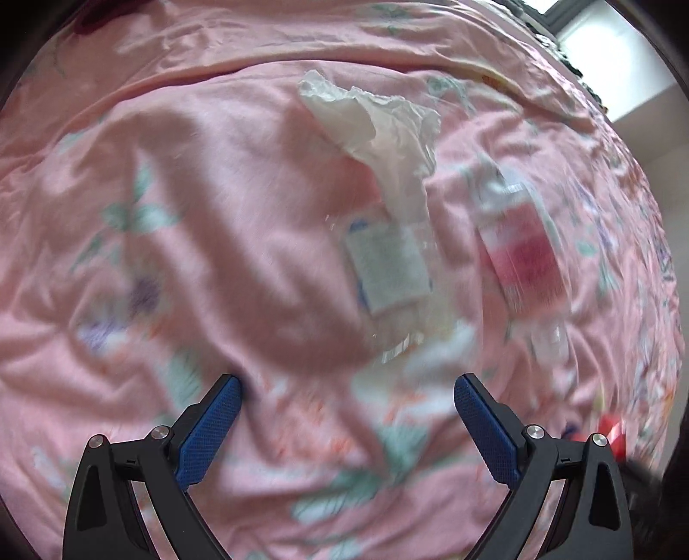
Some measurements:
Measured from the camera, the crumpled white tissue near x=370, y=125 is 128mm away.
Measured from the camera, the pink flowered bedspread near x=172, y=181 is 102mm away.
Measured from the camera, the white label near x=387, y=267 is 125mm away.
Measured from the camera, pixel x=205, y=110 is 107mm away.
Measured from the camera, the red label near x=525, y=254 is 139mm away.
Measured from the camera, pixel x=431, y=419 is 119mm away.
